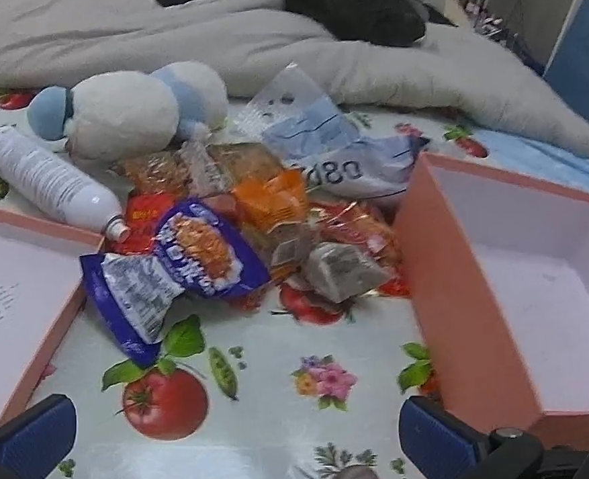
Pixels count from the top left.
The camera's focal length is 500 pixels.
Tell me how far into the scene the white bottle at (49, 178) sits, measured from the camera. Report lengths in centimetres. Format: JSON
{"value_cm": 47.7}
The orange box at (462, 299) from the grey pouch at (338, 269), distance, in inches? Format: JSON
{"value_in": 5.1}
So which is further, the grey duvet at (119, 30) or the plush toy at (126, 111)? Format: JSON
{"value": "grey duvet"}
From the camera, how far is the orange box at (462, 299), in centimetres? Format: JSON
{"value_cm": 43.3}
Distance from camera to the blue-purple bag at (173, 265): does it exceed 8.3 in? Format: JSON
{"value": true}
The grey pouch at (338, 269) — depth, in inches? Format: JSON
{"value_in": 19.8}
